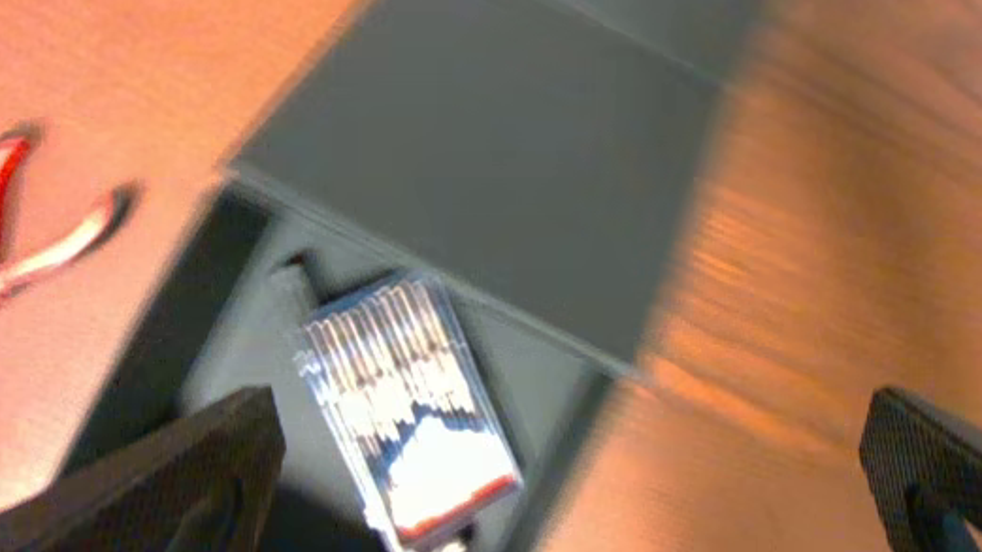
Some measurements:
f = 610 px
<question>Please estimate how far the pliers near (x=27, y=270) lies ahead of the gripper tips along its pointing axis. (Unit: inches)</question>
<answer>8 inches</answer>
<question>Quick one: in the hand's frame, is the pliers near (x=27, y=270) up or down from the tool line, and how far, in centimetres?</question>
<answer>9 centimetres down</answer>
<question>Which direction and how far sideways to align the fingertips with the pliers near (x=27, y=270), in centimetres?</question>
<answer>28 centimetres left</answer>
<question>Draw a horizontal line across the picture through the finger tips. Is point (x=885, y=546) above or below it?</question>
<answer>below</answer>
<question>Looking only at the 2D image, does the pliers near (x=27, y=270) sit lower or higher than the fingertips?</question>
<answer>higher</answer>
